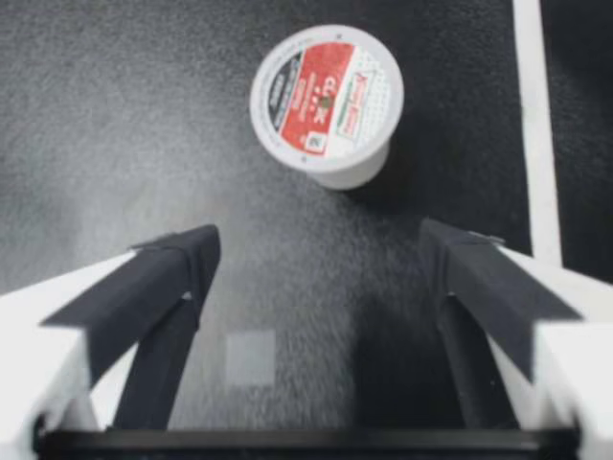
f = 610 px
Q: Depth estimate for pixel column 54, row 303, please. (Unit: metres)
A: 0.077 m
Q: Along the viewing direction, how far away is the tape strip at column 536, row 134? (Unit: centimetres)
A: 22.0 cm
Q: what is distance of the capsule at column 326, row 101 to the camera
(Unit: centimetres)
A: 20.0 cm
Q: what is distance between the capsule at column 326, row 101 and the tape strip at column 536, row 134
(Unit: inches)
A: 3.1 in
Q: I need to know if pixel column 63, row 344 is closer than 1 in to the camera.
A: No
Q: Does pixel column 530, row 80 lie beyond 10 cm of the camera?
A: Yes
